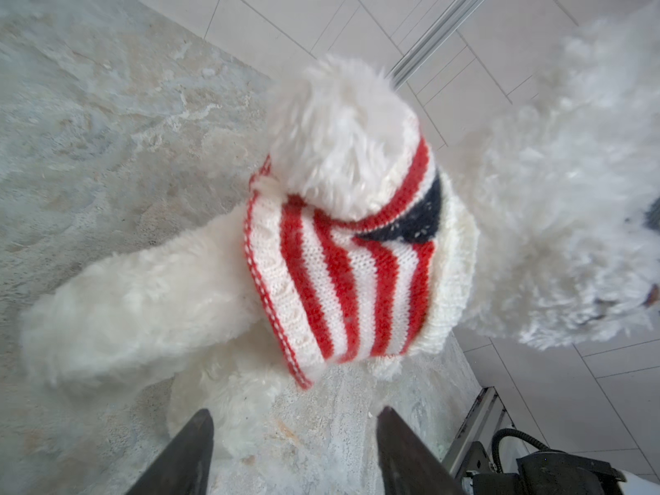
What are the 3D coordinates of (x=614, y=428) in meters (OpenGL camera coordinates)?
(0.519, -0.313, -0.566)

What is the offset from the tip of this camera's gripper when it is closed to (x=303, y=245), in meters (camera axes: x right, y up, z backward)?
(0.003, 0.056, -0.010)

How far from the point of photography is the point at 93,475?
5.39 inches

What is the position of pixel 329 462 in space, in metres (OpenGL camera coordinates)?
(-0.001, -0.194, -0.258)

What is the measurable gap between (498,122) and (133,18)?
475 millimetres

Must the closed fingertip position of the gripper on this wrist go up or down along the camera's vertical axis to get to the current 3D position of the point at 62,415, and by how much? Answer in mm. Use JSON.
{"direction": "down", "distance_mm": 37}

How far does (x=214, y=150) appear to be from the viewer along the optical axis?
35.2 cm

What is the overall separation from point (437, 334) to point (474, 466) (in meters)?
0.43

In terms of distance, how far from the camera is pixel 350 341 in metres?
0.12

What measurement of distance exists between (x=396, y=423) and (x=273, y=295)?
54 mm

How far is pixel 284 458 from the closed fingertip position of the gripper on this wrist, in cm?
18.1

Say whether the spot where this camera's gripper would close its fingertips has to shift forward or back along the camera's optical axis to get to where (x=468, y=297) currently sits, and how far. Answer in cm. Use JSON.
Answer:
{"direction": "forward", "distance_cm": 4.6}

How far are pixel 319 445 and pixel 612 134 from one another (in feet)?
0.93

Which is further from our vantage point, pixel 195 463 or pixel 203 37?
pixel 203 37

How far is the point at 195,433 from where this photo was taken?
0.07m

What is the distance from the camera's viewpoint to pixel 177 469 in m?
0.06

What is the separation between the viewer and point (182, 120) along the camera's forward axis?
13.21 inches

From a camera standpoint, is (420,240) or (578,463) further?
(578,463)

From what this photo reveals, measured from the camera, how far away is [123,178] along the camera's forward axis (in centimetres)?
24.0

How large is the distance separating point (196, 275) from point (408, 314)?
0.298ft

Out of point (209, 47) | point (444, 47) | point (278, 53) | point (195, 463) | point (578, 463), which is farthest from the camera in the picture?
point (444, 47)

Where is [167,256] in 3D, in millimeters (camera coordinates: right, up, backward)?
(-68, -4, -107)

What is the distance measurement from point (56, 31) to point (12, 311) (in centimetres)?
28.7

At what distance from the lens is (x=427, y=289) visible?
12.0 centimetres

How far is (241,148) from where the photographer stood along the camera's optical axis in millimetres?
397

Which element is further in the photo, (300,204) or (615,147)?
(615,147)

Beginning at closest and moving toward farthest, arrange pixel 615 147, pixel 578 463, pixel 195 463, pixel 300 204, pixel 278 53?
pixel 195 463 < pixel 300 204 < pixel 615 147 < pixel 578 463 < pixel 278 53
